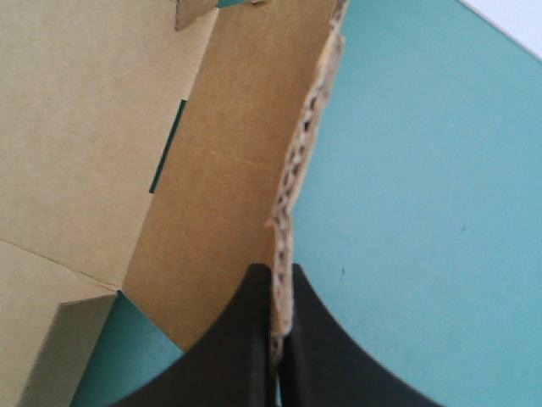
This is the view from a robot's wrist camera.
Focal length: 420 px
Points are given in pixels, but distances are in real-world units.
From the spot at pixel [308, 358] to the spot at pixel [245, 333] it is 1.4 centimeters.
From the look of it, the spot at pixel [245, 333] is 8.2 centimeters from the camera.
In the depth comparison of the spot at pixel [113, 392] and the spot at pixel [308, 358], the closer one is the spot at pixel [308, 358].
